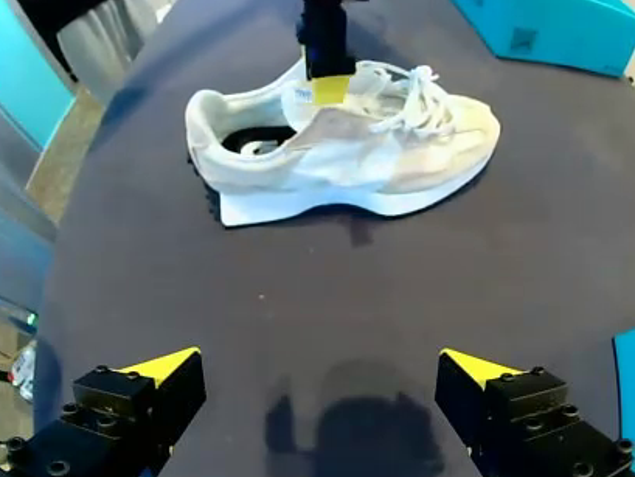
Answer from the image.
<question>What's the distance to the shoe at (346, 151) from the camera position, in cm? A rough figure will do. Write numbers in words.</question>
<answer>twenty-four centimetres</answer>
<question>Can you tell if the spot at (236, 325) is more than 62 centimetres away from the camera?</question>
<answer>nope</answer>
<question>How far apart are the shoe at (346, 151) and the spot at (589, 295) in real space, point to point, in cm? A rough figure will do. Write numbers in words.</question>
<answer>twenty-seven centimetres</answer>
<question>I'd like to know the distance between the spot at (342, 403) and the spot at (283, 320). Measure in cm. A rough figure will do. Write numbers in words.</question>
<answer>eight centimetres</answer>
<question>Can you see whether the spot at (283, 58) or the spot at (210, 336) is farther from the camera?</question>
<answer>the spot at (283, 58)</answer>
